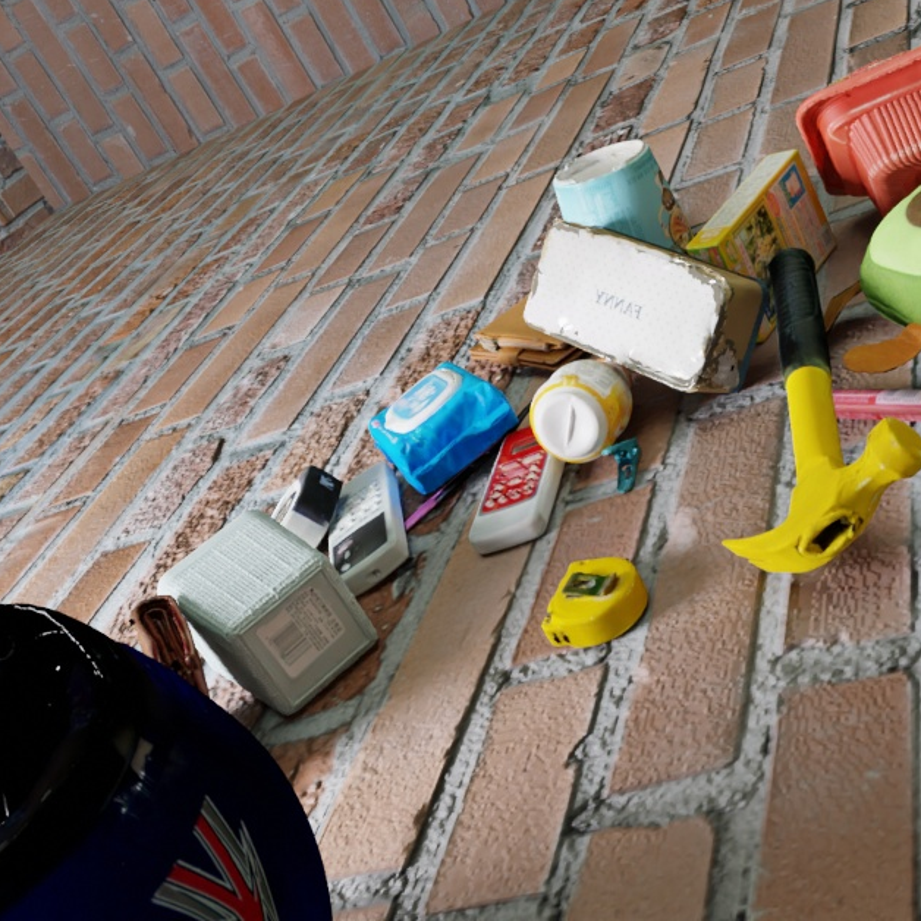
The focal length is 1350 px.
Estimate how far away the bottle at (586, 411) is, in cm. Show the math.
Edges: (580, 359), (580, 463)
Real size across the view ≈ 7.3 cm
Size in pixels = 463 - 359 = 104 px
Depth = focal length × real size / size in pixels = 1350 × 7.3 / 104 = 94.8 cm
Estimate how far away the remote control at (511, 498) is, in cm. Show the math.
Edges: (528, 425), (480, 555)
Real size across the view ≈ 9.7 cm
Size in pixels = √((528 - 480)² + (555 - 425)²) = 139 px
Depth = focal length × real size / size in pixels = 1350 × 9.7 / 139 = 94.2 cm
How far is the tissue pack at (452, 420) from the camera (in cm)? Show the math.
Edges: (391, 464), (493, 385)
Real size across the view ≈ 9.9 cm
Size in pixels = √((493 - 391)² + (464 - 385)²) = 129 px
Depth = focal length × real size / size in pixels = 1350 × 9.9 / 129 = 103.6 cm
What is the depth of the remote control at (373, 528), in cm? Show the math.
Edges: (358, 473), (374, 586)
Real size across the view ≈ 8.3 cm
Size in pixels = √((374 - 358)² + (586 - 473)²) = 114 px
Depth = focal length × real size / size in pixels = 1350 × 8.3 / 114 = 98.3 cm
